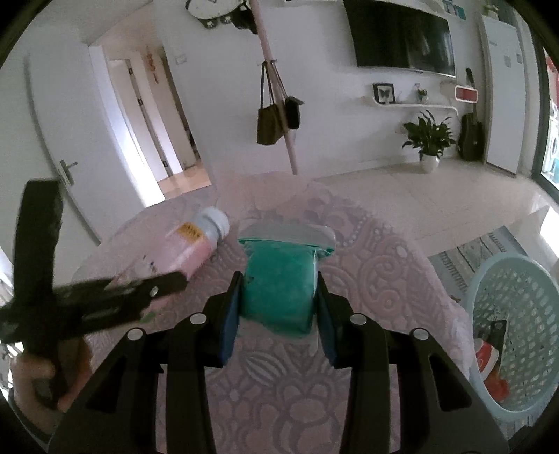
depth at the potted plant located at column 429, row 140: 132.3cm
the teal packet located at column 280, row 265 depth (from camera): 11.2cm
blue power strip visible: Nope
